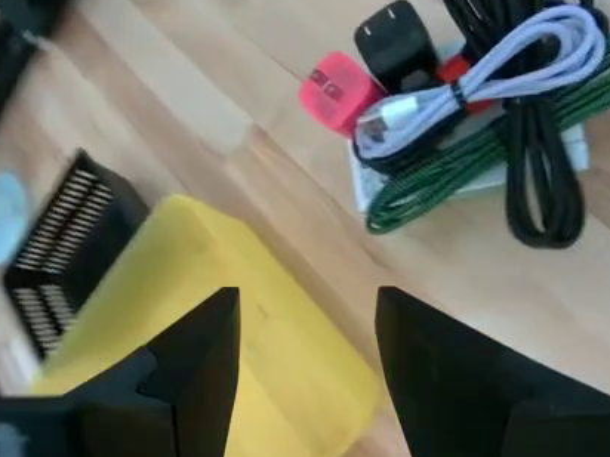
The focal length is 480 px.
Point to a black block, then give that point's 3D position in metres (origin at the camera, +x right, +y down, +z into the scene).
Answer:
(397,42), at (0.045, -0.091, 0.236)

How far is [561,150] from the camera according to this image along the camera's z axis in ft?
0.709

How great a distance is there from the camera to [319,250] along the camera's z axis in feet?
1.071

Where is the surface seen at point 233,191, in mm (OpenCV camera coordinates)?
(-55, -28, 363)

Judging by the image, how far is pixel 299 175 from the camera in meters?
0.338

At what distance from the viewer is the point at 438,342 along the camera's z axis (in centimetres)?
7.9

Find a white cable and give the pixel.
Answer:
(547, 45)

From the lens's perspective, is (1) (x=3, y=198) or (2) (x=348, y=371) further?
(1) (x=3, y=198)

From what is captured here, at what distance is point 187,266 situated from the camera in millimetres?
367

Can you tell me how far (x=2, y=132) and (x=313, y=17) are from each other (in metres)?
0.394

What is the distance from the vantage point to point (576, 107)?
0.746 feet

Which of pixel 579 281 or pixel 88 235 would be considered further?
pixel 88 235

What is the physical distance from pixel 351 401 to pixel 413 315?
0.235m

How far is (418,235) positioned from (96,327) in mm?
245

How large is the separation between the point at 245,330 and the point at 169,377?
28.7 cm

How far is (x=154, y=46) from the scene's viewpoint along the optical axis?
0.418 m

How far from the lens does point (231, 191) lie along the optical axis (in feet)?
1.195

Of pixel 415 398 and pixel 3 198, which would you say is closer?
pixel 415 398

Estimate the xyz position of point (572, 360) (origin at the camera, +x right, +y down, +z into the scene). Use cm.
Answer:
(13.7, 6.8, 25.6)

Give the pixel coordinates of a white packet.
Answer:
[573, 144]
